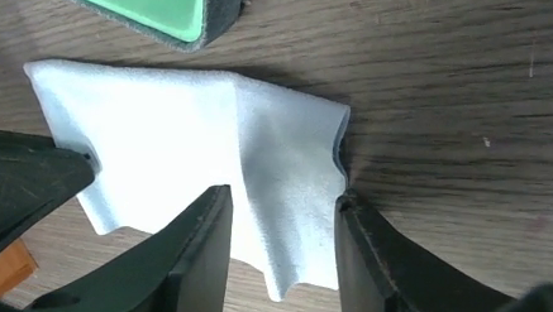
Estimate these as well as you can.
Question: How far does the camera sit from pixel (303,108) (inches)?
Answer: It's 5.3 inches away.

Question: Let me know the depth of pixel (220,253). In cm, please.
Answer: Close to 13.2 centimetres.

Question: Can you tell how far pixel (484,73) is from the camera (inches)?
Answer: 4.3 inches, roughly.

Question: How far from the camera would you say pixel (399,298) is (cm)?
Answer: Around 7.4 centimetres.

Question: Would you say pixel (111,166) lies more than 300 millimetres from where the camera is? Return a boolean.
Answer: False

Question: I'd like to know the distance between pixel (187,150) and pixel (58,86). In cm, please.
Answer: It's about 5.9 centimetres.

